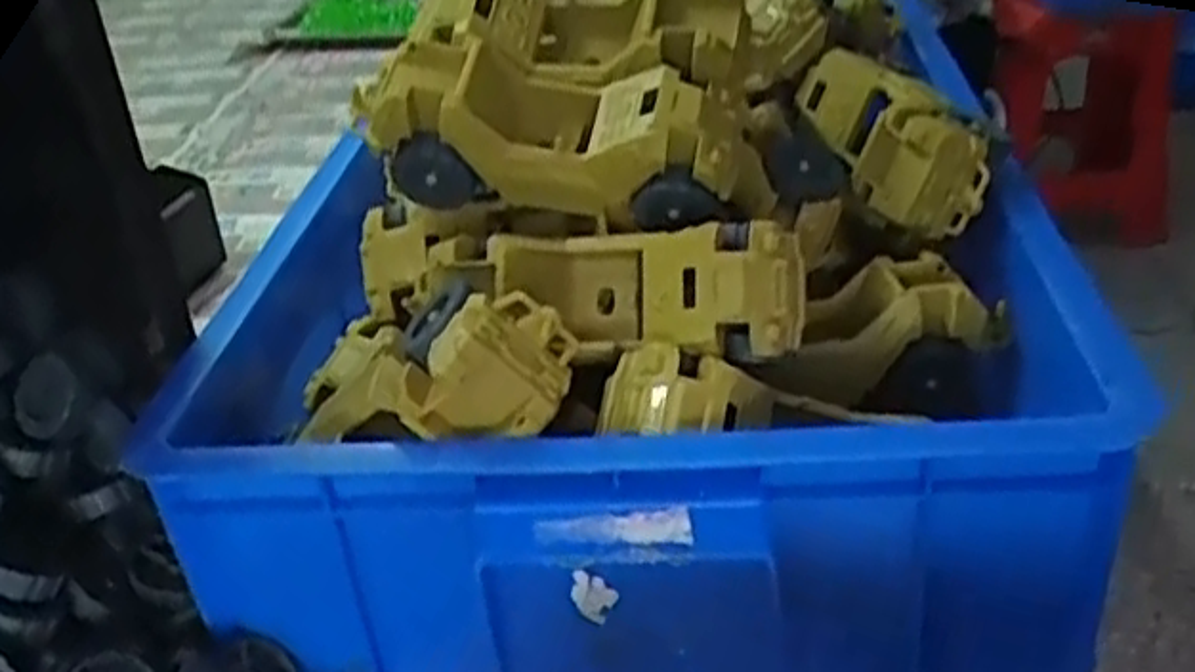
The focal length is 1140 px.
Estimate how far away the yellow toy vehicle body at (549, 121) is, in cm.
50.3
